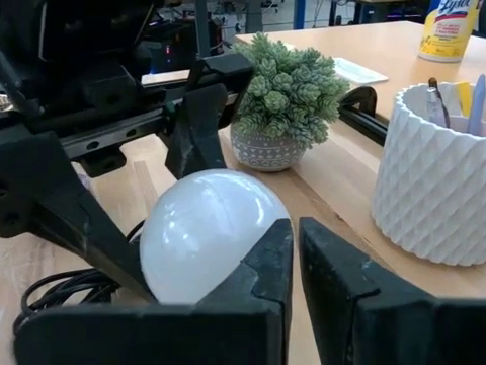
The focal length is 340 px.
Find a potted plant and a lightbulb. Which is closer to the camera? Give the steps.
Potted plant: pixel (288, 110), depth ≈ 32.3 cm
Lightbulb: pixel (214, 214), depth ≈ 12.6 cm
Compare the depths: 12.6 < 32.3
Closer: lightbulb
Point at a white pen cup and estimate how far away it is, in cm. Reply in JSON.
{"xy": [459, 178], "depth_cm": 22.3}
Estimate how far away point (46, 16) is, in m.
0.128
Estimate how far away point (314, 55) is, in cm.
33.2
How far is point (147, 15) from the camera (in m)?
0.159
